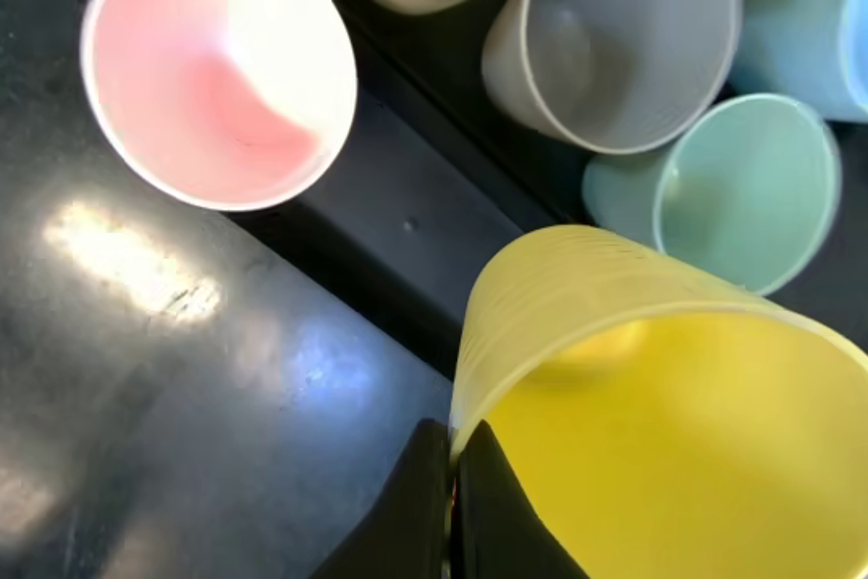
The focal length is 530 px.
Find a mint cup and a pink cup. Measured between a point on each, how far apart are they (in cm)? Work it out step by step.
Mint cup: pixel (734, 193), depth ≈ 23.7 cm
Pink cup: pixel (220, 97), depth ≈ 21.7 cm
Difference across the image ≈ 22.9 cm
Depth difference = 23.7 - 21.7 = 2.0 cm
Distance = √(difference across the image² + depth difference²) = √(22.9² + 2.0²) = 23.0 cm
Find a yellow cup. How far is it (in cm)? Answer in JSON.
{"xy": [678, 422], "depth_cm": 14.0}
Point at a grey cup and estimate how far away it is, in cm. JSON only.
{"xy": [613, 65], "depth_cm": 24.7}
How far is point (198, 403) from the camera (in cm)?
25.9
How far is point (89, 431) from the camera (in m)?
0.251
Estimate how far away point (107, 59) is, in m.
0.145
